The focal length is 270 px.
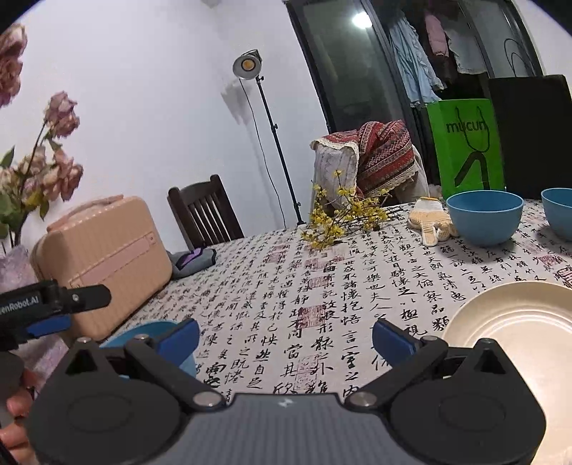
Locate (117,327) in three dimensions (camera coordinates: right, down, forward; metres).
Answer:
(-0.362, 0.147, 0.471)

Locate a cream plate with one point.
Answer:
[518,318]

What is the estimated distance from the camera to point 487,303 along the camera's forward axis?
195mm

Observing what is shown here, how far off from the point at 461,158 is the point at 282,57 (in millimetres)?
1729

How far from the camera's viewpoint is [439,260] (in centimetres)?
37.6

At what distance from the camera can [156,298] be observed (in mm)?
565

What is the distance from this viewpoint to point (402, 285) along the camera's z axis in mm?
351

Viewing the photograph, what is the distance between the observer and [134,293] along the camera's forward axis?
51.2 cm

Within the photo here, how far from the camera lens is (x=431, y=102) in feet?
6.62

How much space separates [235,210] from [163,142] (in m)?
0.64

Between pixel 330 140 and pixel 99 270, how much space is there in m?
1.13

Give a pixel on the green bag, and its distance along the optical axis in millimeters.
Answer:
(465,143), 509 millimeters

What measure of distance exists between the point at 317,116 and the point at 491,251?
180.4 cm

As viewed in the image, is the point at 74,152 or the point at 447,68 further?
the point at 447,68

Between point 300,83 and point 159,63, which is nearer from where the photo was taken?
point 159,63

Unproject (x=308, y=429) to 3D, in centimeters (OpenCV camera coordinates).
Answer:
(0.4, 3.5, 4.6)

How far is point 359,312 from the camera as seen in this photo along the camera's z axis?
1.072ft

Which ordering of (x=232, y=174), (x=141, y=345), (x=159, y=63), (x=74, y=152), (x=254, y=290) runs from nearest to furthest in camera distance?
(x=141, y=345) < (x=254, y=290) < (x=74, y=152) < (x=159, y=63) < (x=232, y=174)

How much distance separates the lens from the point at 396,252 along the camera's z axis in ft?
1.48
